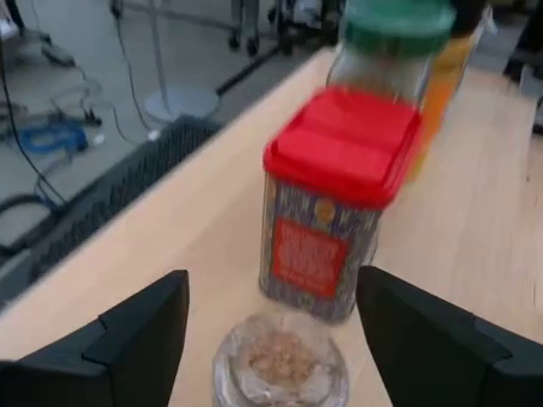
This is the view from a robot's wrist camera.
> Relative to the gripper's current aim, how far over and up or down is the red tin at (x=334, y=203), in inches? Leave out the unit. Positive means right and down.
(0.9, -0.5)
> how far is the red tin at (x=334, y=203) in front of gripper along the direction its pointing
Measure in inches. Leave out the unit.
1.4
